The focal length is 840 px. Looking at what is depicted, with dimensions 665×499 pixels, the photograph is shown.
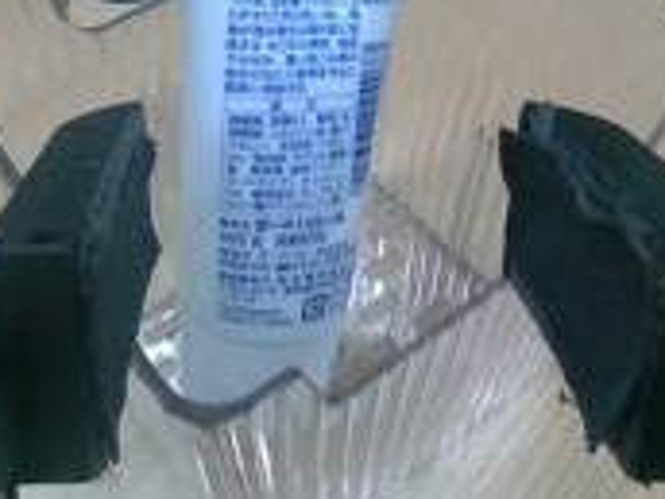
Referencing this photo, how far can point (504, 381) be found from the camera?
0.19m

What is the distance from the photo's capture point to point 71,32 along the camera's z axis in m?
0.15

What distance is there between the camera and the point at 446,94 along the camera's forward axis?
0.21 metres

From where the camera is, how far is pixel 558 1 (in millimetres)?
167

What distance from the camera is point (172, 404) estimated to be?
99 millimetres

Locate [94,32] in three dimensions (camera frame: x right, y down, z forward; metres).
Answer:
(-0.047, -0.043, 0.160)

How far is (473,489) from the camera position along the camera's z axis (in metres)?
0.21

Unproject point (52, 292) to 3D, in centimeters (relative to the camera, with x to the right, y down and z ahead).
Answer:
(-2.5, 0.4, 7.5)

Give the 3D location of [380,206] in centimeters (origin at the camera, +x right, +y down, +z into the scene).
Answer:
(1.4, -1.3, 25.3)

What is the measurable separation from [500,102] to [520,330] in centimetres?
5.8

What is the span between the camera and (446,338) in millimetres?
137

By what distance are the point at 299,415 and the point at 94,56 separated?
0.09 metres

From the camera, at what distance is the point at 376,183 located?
0.26 meters

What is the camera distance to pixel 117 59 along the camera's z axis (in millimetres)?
168

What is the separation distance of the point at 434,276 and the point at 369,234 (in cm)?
2.3
